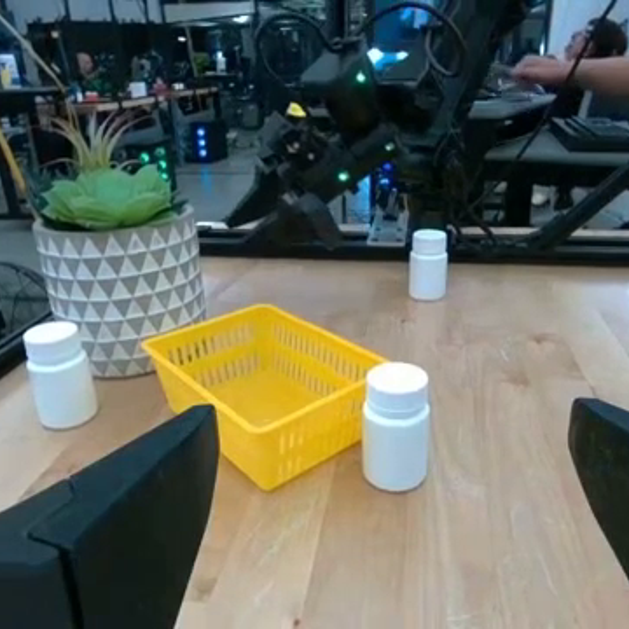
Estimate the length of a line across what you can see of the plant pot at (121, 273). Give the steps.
Physical size ≈ 12.2 cm
Opposite edges: (50, 303), (201, 286)
Size in pixels = √((201 − 50)² + (303 − 286)²) = 152 px
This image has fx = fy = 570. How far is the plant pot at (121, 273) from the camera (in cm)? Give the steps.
Depth = focal length × physical size ÷ size in pixels = 570 × 12.2 ÷ 152 = 45.8 cm
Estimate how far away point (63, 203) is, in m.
0.428
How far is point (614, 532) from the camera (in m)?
0.092
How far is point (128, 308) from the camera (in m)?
0.449
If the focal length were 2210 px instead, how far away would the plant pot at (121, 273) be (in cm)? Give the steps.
Depth = focal length × physical size ÷ size in pixels = 2210 × 12.2 ÷ 152 = 177.4 cm
